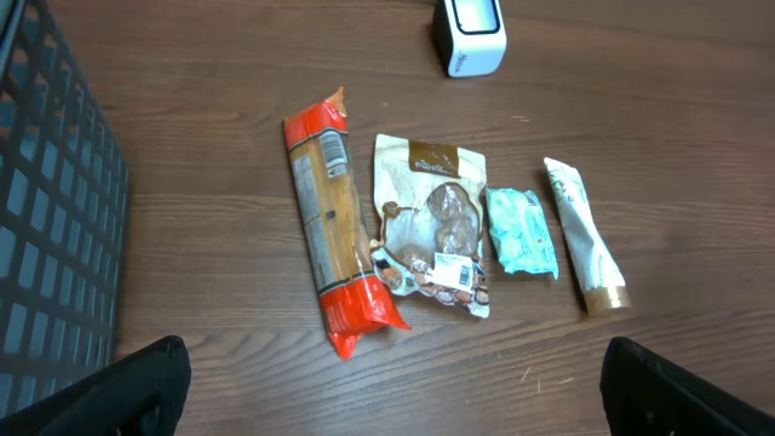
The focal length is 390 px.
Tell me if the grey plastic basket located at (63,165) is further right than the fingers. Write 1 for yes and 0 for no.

0

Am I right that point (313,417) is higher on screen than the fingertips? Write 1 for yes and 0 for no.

0

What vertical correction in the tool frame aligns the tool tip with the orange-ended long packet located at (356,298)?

6.7 inches down

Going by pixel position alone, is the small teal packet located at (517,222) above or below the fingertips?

above

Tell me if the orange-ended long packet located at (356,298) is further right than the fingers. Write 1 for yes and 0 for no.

0

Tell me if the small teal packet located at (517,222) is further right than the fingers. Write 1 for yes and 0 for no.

1

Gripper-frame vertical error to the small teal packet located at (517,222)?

5.8 inches down

